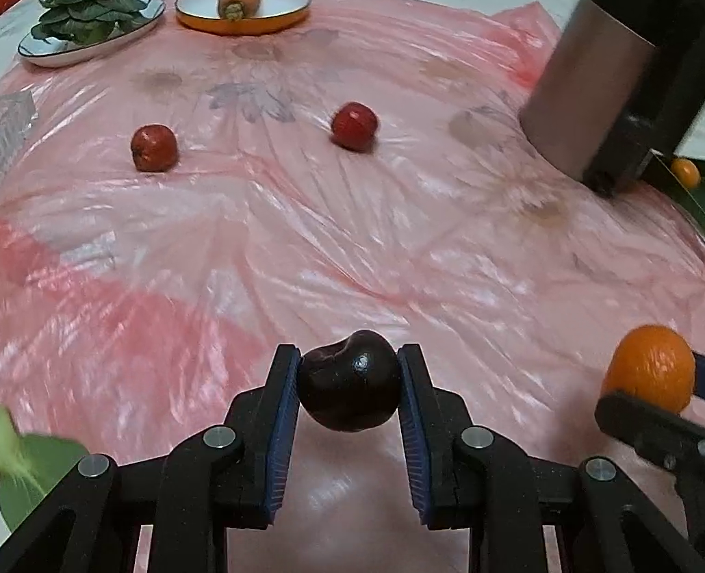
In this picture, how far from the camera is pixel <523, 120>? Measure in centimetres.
38.3 centimetres
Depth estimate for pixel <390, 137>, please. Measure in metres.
0.304 metres
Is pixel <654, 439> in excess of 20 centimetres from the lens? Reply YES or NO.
NO
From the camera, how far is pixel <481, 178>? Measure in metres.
0.292 metres
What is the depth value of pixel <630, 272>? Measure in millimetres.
259 millimetres
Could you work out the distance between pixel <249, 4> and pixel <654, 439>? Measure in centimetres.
49.3 centimetres
